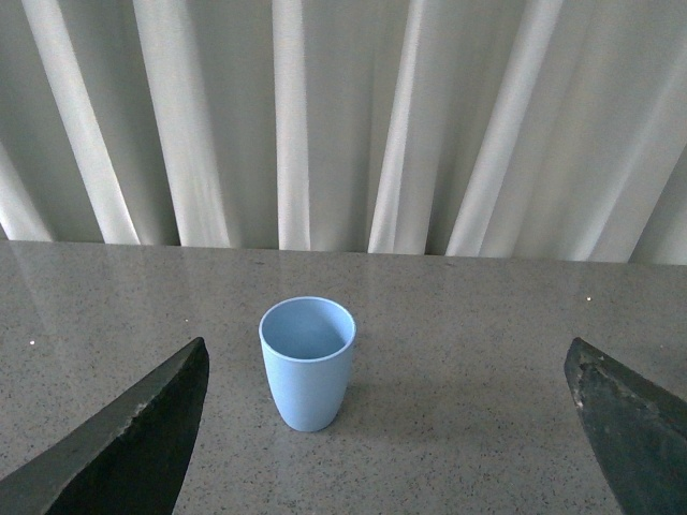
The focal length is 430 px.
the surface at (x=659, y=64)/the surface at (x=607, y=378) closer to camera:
The surface at (x=607, y=378)
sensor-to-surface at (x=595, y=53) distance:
0.500 m
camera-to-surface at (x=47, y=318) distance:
0.509 m
